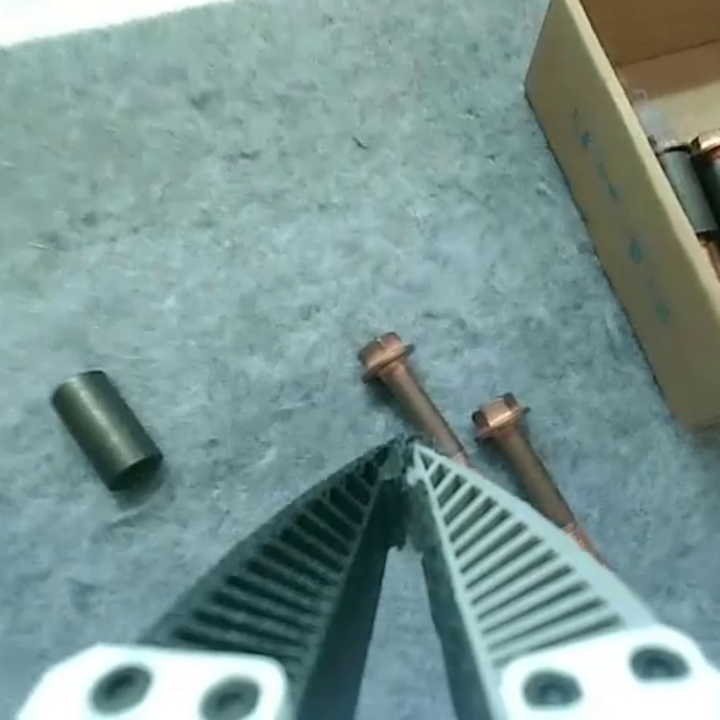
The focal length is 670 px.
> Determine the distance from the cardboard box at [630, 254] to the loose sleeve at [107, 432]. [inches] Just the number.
7
